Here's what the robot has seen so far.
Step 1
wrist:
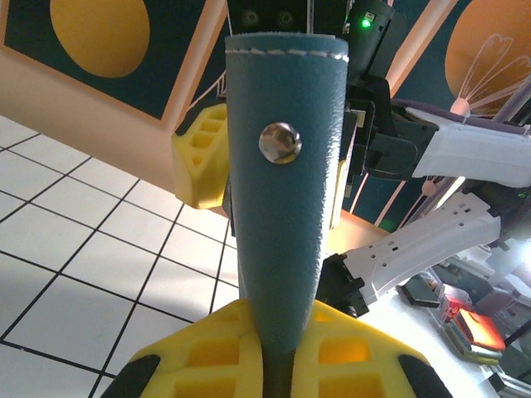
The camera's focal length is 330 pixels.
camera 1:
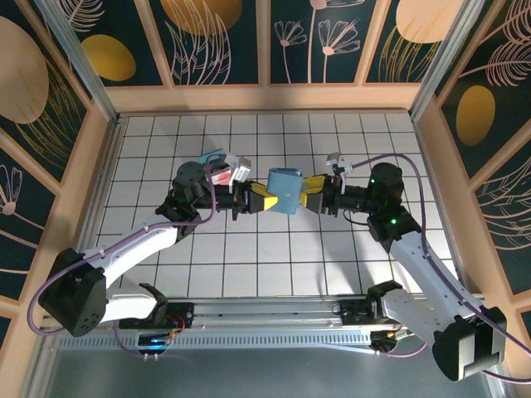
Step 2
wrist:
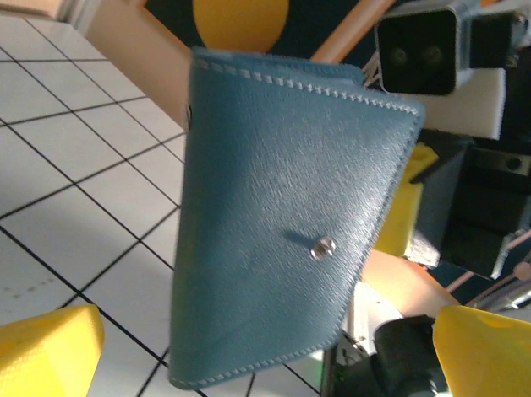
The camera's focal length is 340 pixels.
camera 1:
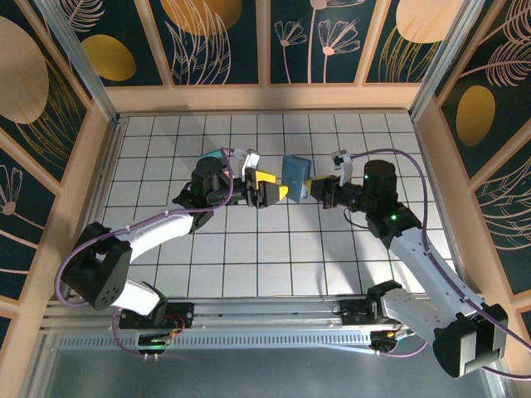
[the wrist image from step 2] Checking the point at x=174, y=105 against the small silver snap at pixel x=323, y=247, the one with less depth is the small silver snap at pixel x=323, y=247.
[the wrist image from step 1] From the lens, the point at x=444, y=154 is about 31.7 cm away.
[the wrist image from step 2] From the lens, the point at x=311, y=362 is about 45.3 cm away.
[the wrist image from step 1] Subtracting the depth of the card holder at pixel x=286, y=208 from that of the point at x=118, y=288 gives 37.3 cm.
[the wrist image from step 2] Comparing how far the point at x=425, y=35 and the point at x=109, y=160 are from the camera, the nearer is the point at x=425, y=35.
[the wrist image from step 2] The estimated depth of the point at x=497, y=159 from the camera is 16.6 cm.
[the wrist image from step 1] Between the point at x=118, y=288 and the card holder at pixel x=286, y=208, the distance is 43.5 cm.
